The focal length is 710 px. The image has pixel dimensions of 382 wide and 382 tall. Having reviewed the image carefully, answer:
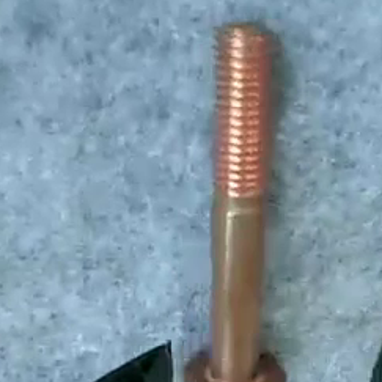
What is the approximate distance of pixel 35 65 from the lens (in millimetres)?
113

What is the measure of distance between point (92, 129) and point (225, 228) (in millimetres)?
28

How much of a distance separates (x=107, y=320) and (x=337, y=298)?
45 millimetres

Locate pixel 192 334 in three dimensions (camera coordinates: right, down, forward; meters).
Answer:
(0.000, 0.028, 0.138)

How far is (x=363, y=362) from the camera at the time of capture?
147 mm

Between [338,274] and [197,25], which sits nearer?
[197,25]

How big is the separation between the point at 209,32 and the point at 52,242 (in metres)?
0.045

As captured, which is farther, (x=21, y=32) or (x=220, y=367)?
(x=220, y=367)

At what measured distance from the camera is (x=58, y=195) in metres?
0.123

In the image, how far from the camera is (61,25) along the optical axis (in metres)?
0.111

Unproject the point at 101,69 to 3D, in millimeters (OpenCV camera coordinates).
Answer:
(-14, -19, 114)

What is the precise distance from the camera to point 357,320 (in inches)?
5.58

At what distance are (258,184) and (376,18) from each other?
33mm

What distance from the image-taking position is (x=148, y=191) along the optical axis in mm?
124

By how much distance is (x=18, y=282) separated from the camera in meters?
0.129

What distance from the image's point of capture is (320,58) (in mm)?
118
